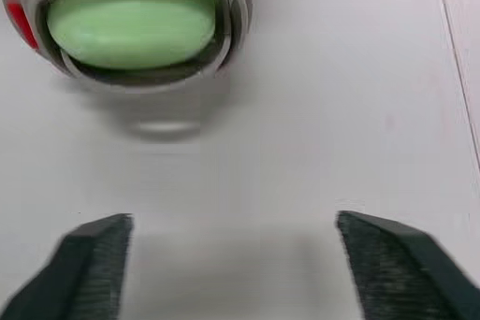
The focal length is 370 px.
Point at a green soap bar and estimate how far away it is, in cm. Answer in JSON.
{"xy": [132, 27], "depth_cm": 9.4}
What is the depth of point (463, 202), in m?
0.146
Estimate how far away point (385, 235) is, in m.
0.078
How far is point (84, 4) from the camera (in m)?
0.093
